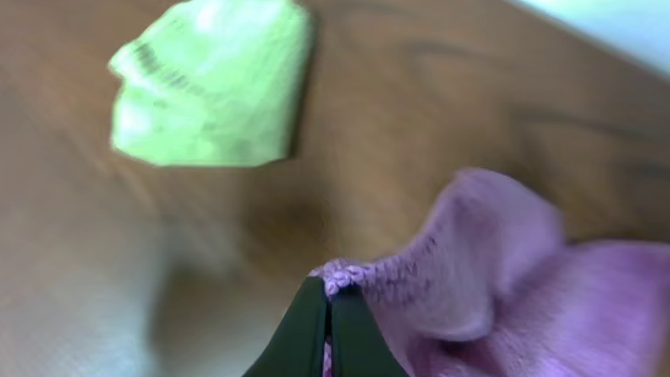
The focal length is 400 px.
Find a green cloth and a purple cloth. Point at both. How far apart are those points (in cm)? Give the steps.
Green cloth: pixel (209, 70), depth ≈ 33.7 cm
Purple cloth: pixel (503, 305), depth ≈ 29.5 cm
Gap in the image plane ≈ 29.5 cm
Depth gap = 33.7 - 29.5 = 4.2 cm
Straight-line distance = √(gap in the image plane² + depth gap²) = √(29.5² + 4.2²) = 29.8 cm
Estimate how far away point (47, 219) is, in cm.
34.9
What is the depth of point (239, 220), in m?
0.334
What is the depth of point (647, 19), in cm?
33.1
